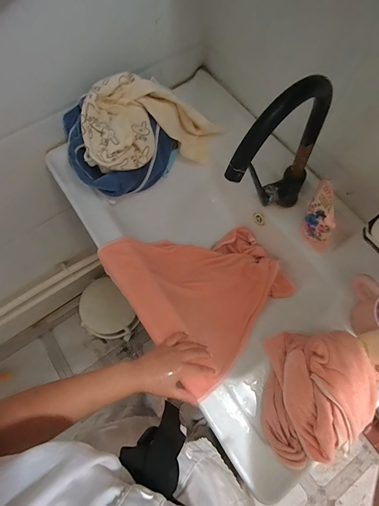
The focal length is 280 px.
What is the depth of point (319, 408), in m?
0.412
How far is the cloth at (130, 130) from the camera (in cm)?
61.2
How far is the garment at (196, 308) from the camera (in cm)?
60.6
